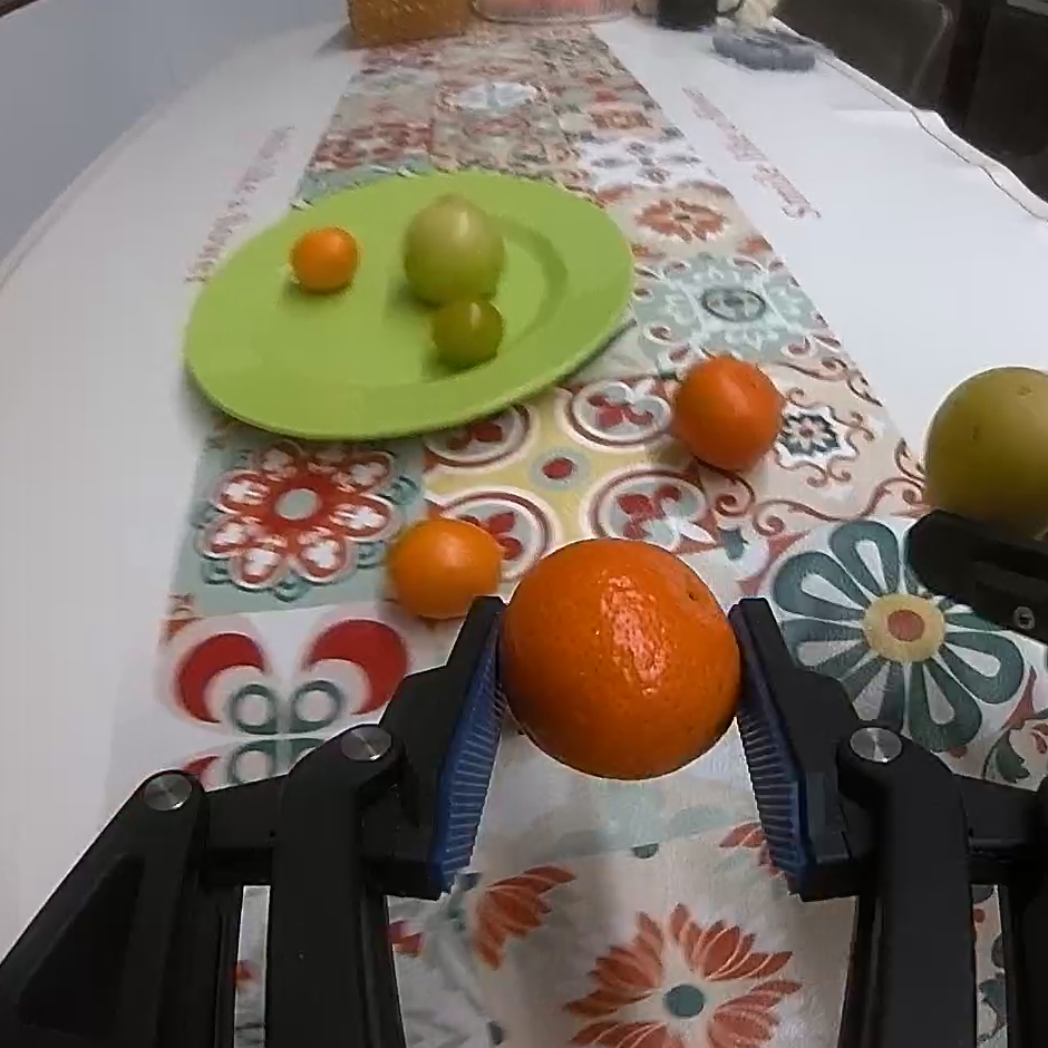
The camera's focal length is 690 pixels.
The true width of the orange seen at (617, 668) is 4 centimetres.
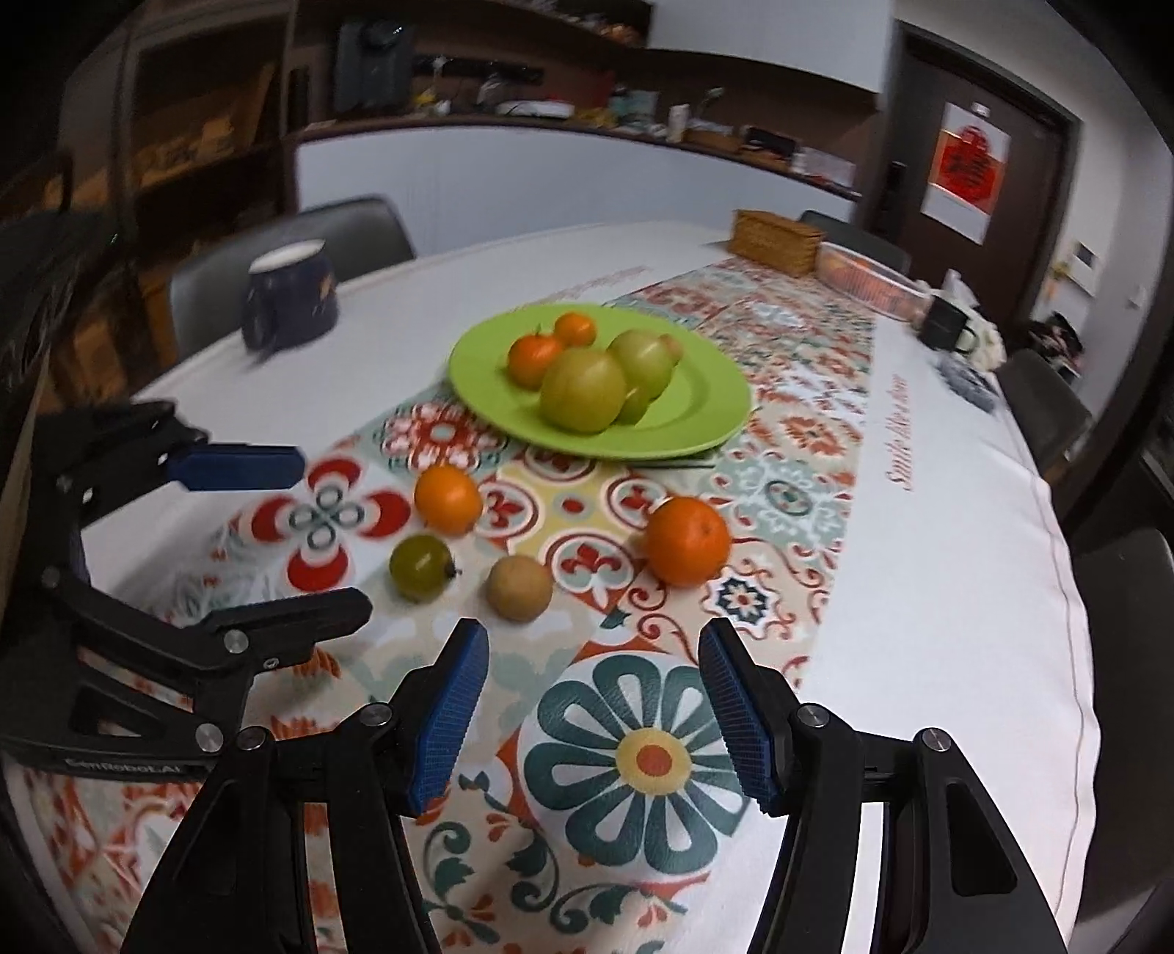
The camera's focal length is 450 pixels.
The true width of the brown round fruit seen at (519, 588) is 3 centimetres.
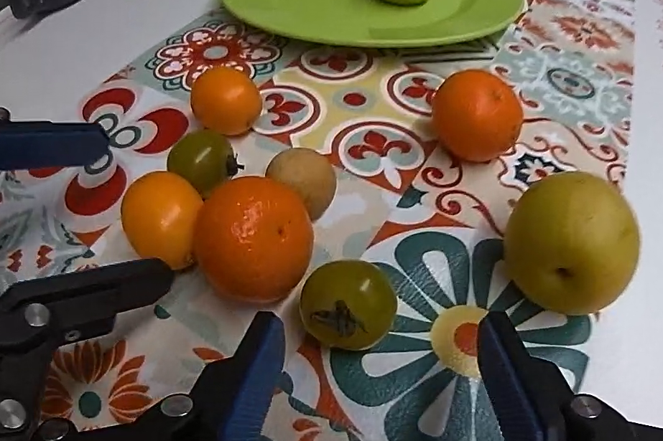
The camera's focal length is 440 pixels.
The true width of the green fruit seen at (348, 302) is 3 centimetres.
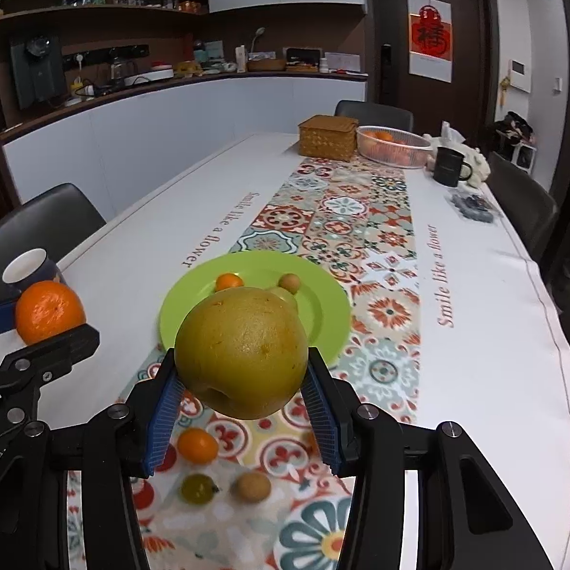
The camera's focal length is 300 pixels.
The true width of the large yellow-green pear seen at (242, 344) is 4 centimetres.
